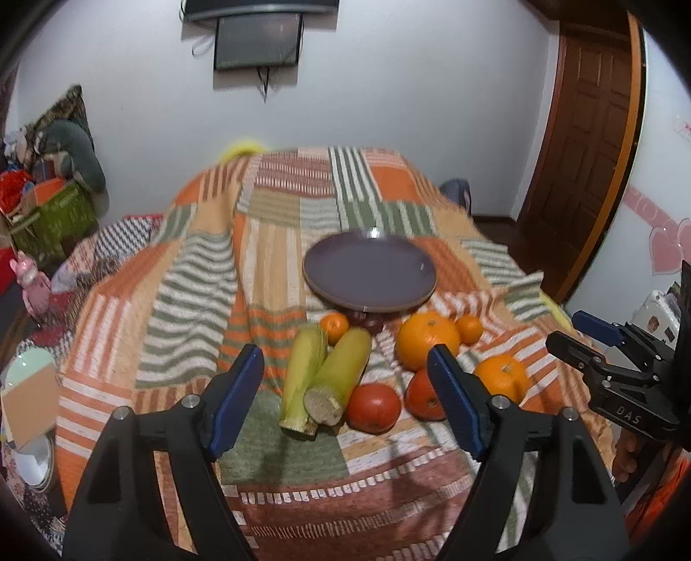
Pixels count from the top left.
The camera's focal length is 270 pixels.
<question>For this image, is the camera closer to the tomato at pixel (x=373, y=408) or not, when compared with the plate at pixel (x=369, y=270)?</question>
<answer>yes</answer>
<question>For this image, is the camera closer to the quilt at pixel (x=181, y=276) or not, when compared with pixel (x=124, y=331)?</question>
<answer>no</answer>
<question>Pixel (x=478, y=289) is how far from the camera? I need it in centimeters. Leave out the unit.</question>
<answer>37.6</answer>
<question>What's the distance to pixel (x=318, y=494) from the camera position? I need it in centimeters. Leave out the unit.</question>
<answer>14.7</answer>
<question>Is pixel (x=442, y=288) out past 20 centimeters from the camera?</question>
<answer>yes</answer>
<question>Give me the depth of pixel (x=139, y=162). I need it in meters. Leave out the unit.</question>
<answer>0.977</answer>
